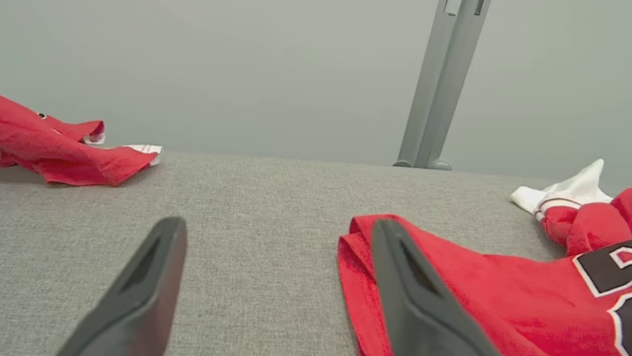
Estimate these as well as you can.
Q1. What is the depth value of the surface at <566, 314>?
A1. 24.3 centimetres

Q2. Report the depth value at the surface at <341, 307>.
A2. 26.0 centimetres

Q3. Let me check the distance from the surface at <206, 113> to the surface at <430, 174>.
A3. 38.4 centimetres

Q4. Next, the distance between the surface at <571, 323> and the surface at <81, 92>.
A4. 67.1 centimetres

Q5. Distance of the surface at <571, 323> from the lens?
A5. 23.8 centimetres

